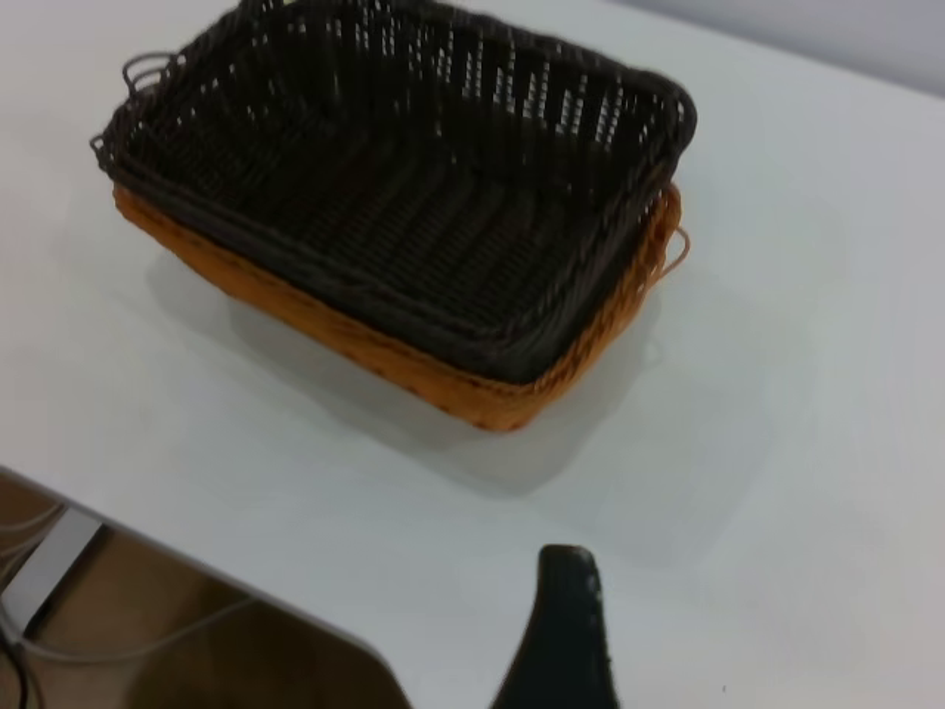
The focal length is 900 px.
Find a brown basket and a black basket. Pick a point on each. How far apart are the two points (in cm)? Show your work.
Brown basket: at (493, 405), depth ~ 46.1 cm
Black basket: at (445, 170), depth ~ 62.3 cm
Offset in the image plane ~ 15.8 cm
Depth offset = 62.3 - 46.1 = 16.2 cm
Straight-line distance = sqrt(offset in the image plane**2 + depth offset**2) = sqrt(15.8**2 + 16.2**2) = 22.6 cm
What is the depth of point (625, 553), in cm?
50.2
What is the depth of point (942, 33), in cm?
69.8
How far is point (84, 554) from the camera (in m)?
1.437
